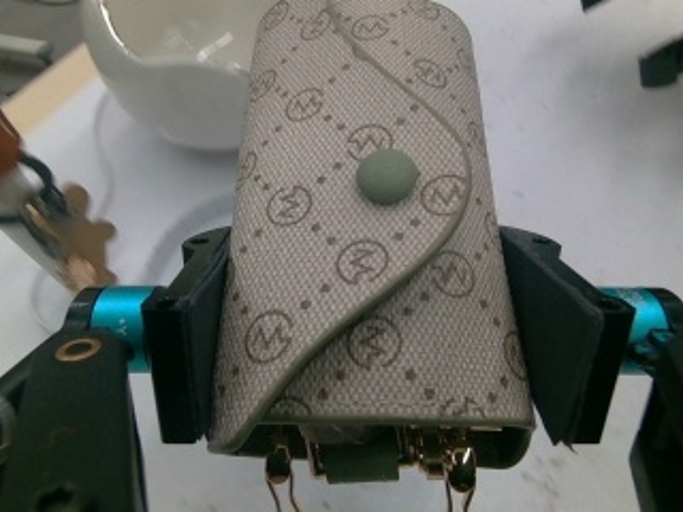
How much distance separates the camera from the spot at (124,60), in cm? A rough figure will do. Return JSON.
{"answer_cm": 20}

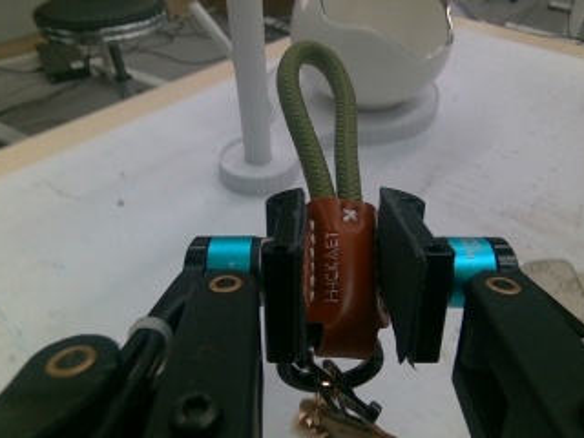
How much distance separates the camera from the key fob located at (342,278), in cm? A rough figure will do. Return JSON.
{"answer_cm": 10}

